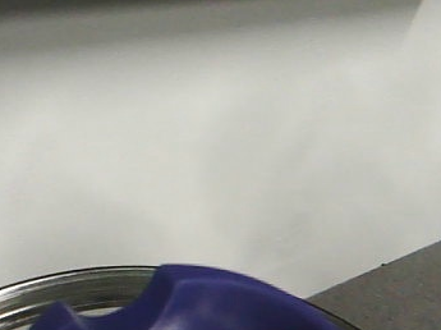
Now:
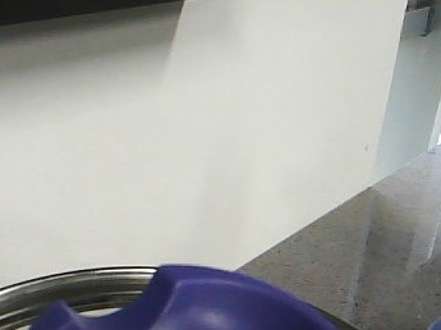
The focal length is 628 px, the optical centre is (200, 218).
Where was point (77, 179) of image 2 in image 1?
[312, 133]
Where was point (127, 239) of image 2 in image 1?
[341, 198]
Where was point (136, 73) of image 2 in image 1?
[382, 36]
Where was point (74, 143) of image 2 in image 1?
[317, 98]
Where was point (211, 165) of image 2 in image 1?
[430, 137]
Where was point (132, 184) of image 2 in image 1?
[356, 145]
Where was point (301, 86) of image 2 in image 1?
out of view
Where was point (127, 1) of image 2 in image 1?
out of view
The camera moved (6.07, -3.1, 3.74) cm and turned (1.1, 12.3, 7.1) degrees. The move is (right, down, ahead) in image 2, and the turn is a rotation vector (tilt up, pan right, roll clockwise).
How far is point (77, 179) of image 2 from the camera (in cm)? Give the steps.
Same point in image 1: (312, 133)
Lens distortion: small
With the camera's turn undone = (312, 133) rotated by (-1.1, -12.3, -7.1) degrees = (166, 142)
Disparity in x = 166 - 77 = 89 px
Pixels from centre = 166 - 200 = -34 px
Depth = (focal length * move right - pixels from centre * move ahead) / disparity = (628 * 6.07 - (-34) * 3.74) / 89 = (3811.96 - (-127.16)) / 89 = 3939.12 / 89 = 44.3 cm
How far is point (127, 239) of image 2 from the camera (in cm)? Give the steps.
Same point in image 1: (341, 198)
Lens distortion: small
With the camera's turn undone = (341, 198) rotated by (-1.1, -12.3, -7.1) degrees = (201, 202)
Disparity in x = 201 - 127 = 74 px
Pixels from centre = 201 - 200 = 1 px
Depth = (focal length * move right - pixels from centre * move ahead) / disparity = (628 * 6.07 - 1 * 3.74) / 74 = (3811.96 - 3.74) / 74 = 3808.22 / 74 = 51.5 cm
